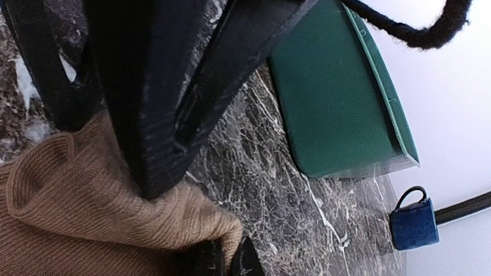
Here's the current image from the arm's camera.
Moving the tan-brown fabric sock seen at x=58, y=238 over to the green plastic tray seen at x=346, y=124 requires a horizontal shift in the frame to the right.
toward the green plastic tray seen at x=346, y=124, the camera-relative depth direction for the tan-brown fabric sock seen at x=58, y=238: farther
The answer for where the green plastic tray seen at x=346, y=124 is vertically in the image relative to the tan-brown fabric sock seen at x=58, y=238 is up.
